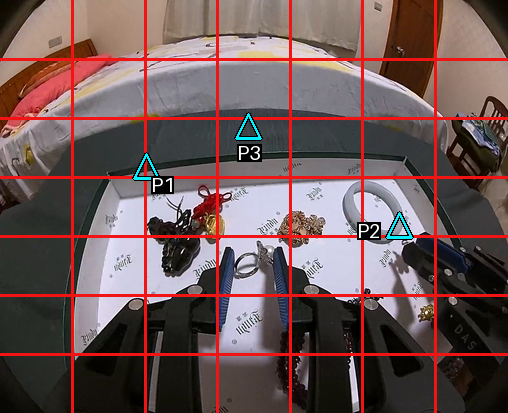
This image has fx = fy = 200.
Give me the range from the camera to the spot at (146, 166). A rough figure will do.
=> 0.15m
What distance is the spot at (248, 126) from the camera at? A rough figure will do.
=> 0.28m
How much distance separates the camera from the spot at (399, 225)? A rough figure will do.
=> 0.15m
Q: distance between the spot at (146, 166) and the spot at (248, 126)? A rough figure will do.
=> 0.18m
